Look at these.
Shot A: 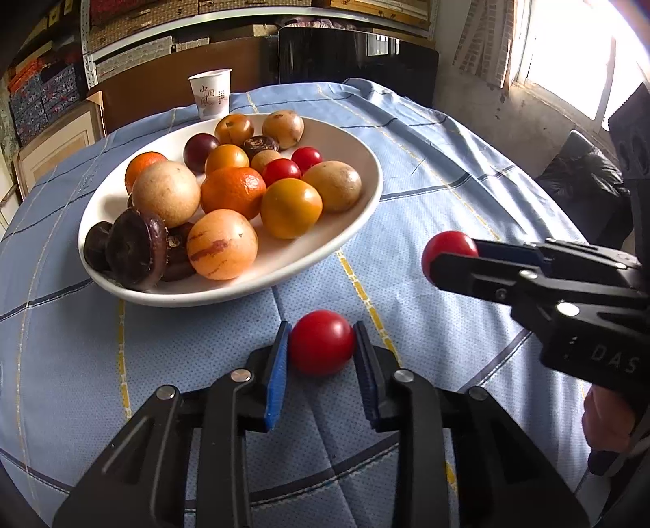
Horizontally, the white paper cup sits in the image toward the left.
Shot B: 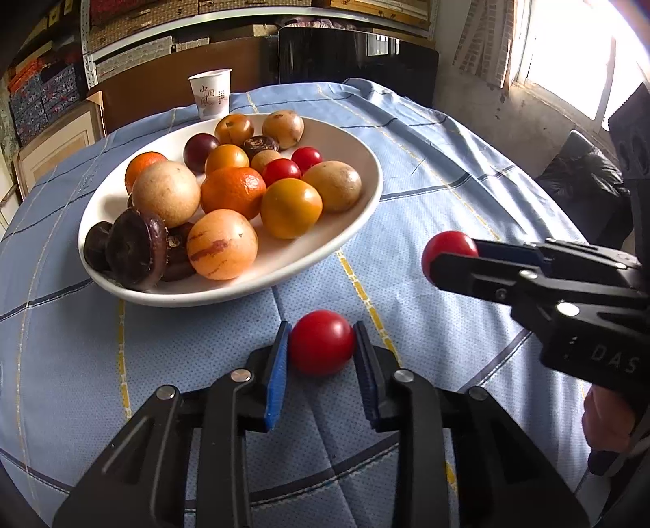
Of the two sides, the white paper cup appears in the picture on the left.
